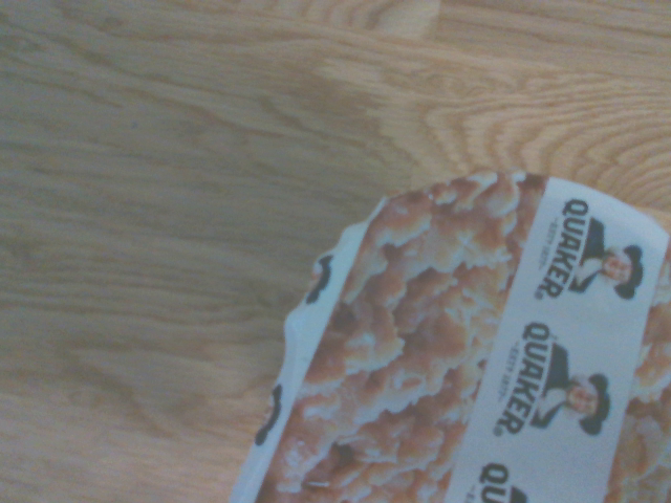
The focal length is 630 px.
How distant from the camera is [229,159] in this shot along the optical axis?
0.221 metres

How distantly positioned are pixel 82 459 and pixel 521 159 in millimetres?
173

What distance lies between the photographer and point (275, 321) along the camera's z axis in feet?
0.674

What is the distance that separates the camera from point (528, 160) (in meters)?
0.226

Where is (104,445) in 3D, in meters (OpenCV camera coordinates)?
(-0.069, 0.060, 0.191)

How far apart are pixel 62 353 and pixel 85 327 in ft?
0.033

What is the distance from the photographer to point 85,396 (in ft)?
0.639

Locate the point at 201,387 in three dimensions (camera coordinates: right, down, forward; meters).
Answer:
(-0.042, 0.044, 0.198)

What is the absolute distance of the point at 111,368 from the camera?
19.8 centimetres

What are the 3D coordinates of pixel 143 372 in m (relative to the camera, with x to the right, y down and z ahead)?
(-0.060, 0.039, 0.198)

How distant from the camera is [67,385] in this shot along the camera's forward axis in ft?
0.641

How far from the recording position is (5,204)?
0.209 m

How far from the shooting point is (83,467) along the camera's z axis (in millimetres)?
189

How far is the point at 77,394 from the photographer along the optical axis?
0.195 meters
